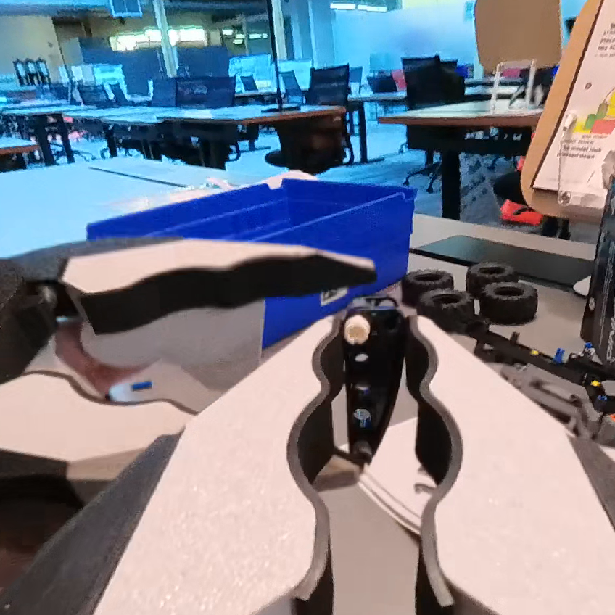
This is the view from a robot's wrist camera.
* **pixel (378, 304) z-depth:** 0.15 metres
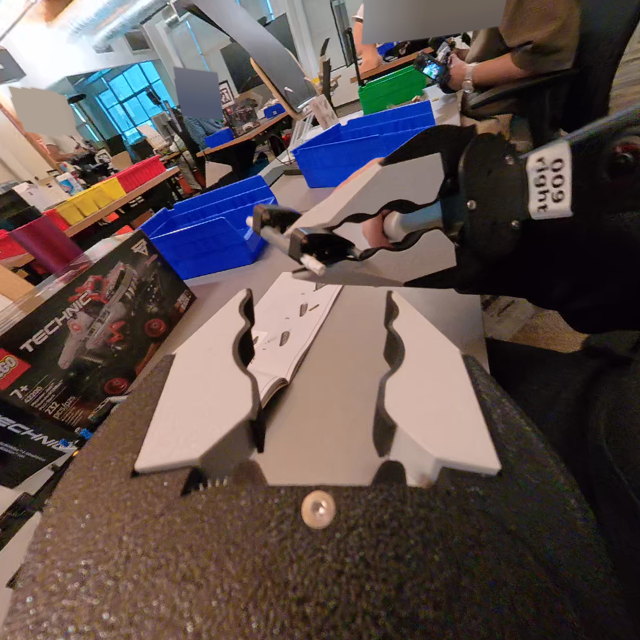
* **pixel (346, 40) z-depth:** 1.78 metres
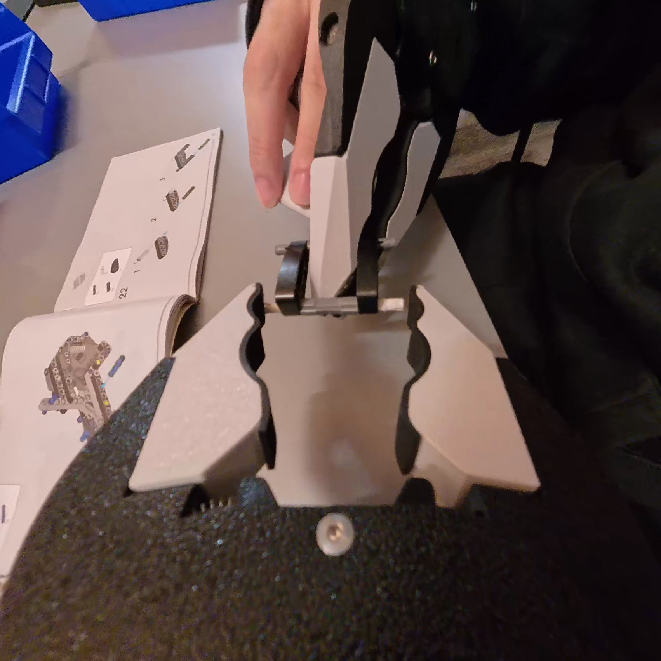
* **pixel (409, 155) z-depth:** 0.14 metres
